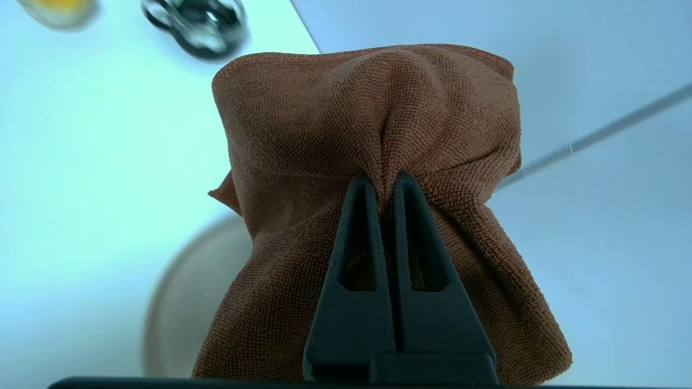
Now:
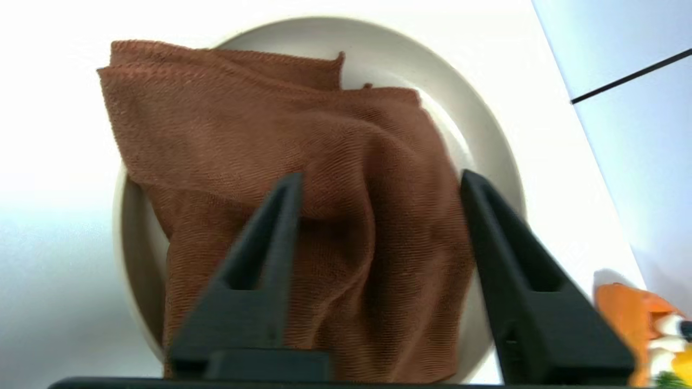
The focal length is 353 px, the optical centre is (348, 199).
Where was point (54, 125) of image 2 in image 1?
[77, 297]
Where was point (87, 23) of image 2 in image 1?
[95, 228]
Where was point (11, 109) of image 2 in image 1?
[51, 293]
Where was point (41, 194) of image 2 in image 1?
[70, 344]
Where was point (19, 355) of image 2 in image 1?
out of view
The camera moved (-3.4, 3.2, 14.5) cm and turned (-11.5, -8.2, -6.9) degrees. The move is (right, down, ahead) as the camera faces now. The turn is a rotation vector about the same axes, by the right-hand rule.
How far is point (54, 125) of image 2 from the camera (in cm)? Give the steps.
Same point in image 1: (77, 297)
Lens distortion: small
Without the rotation = (77, 297) rotated by (11.5, 8.2, 6.9) degrees = (151, 192)
Disparity in x = 151 - 54 = 97 px
Pixels from centre = 151 - 348 = -197 px
Depth = (focal length * move right - pixels from centre * move ahead) / disparity = (353 * (-3.4) - (-197) * 14.5) / 97 = (-1200.2 - (-2856.5)) / 97 = 1656.3 / 97 = 17.1 cm
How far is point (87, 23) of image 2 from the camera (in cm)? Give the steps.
Same point in image 1: (95, 228)
Lens distortion: small
Without the rotation = (95, 228) rotated by (11.5, 8.2, 6.9) degrees = (165, 132)
Disparity in y = 132 - 23 = 109 px
Pixels from centre = 132 - 199 = -67 px
Depth = (focal length * move down - pixels from centre * move ahead) / disparity = (353 * 3.2 - (-67) * 14.5) / 109 = (1129.6 - (-971.5)) / 109 = 2101.1 / 109 = 19.3 cm
